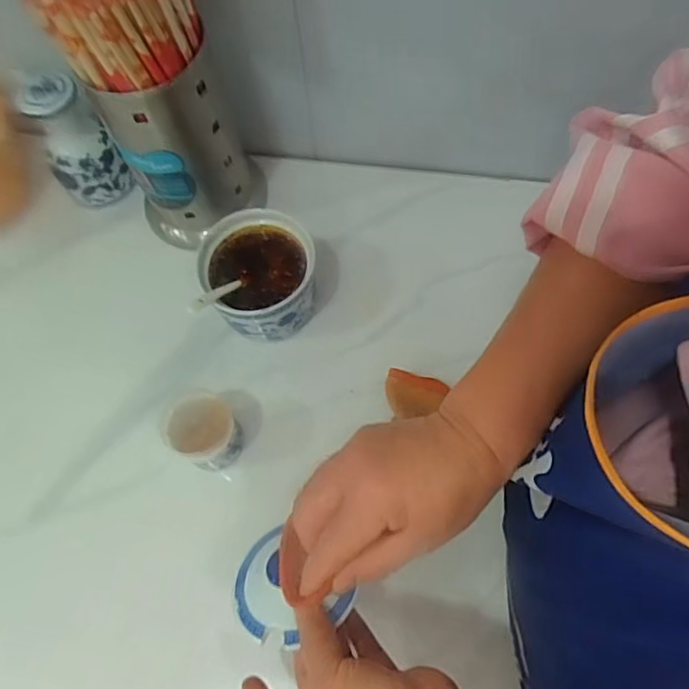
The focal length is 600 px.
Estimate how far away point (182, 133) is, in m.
0.466
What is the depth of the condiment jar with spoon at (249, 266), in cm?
51.0
